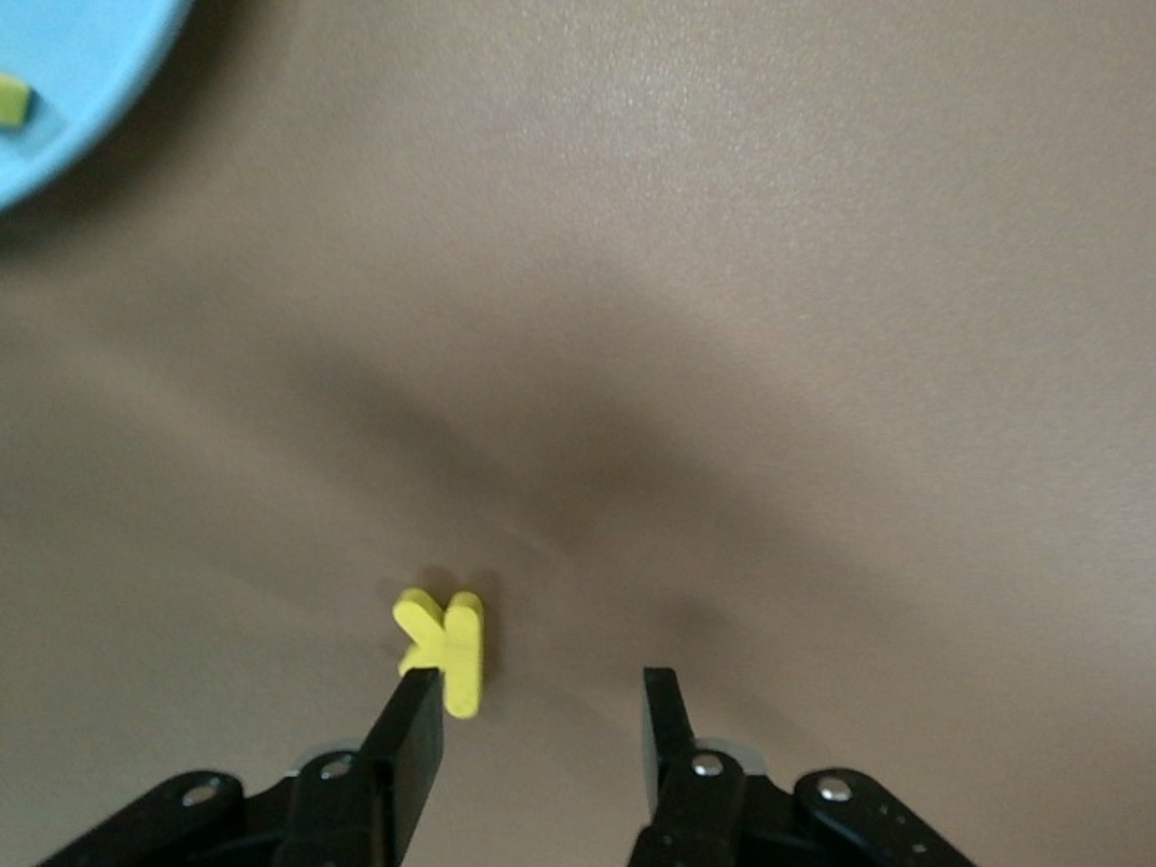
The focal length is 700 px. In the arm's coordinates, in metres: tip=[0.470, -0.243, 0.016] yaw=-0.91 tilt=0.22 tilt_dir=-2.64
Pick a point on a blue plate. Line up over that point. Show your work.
Blue plate: pixel (85, 55)
Going straight down, the gripper lands at: (548, 644)
Error right in the image: about -0.091 m
Error up in the image: about 0.144 m
Image right, in the arm's axes = (cos(yaw), sin(yaw)) = (cos(-0.91), sin(-0.91)) = (0.614, -0.790)
Image up, in the arm's axes = (-sin(yaw), cos(yaw)) = (0.790, 0.614)
Move = error right * image right + error up * image up = -0.091 * (0.614, -0.790) + 0.144 * (0.790, 0.614) = (0.058, 0.160) m
Goal = tip + move = (0.470, -0.243) + (0.058, 0.160) = (0.528, -0.083) m
Length of the move = sqrt(0.058^2 + 0.160^2) = 0.170 m
Lined up before moving (within 0.02 m)? 0.170 >= 0.02, so no
